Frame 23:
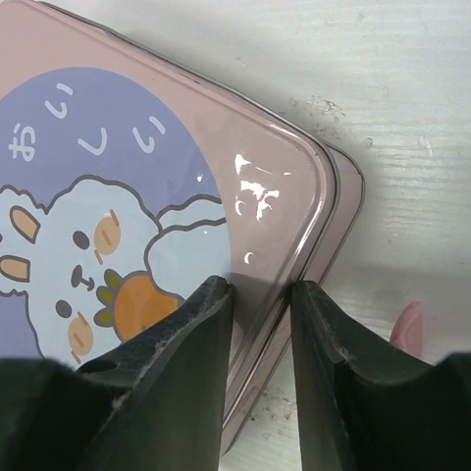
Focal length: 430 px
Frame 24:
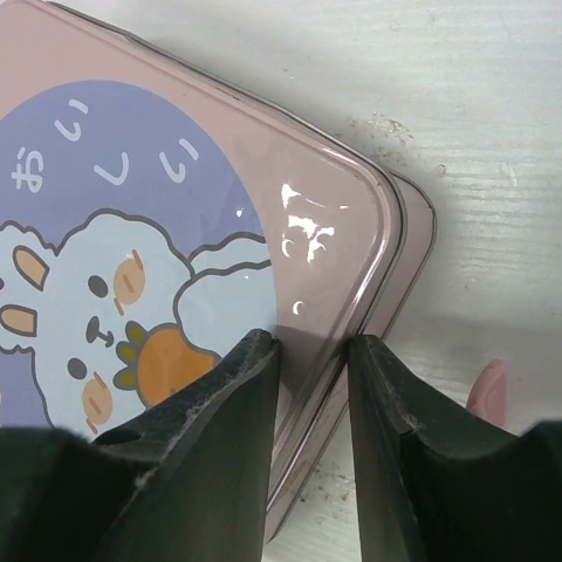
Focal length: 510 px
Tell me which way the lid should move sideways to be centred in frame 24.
right
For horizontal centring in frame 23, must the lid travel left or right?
right
